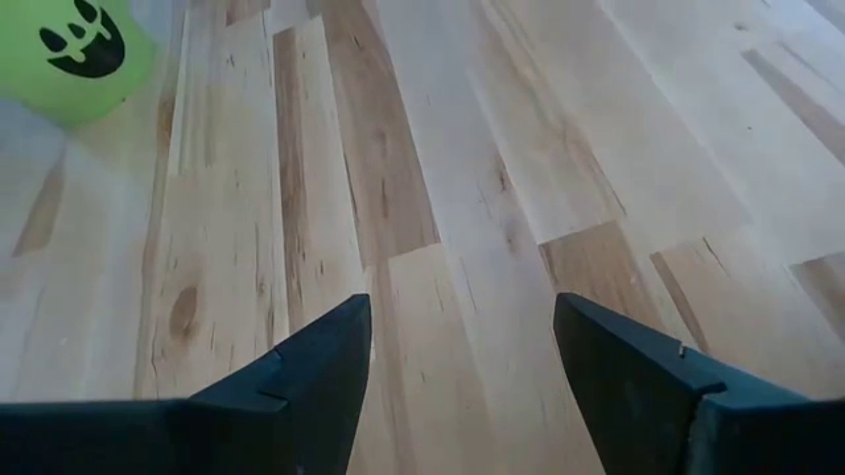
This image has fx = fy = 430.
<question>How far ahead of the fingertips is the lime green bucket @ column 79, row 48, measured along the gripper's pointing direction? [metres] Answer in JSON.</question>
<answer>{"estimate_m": 0.242}</answer>
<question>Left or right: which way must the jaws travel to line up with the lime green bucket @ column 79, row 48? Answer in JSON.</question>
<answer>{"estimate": "left"}</answer>
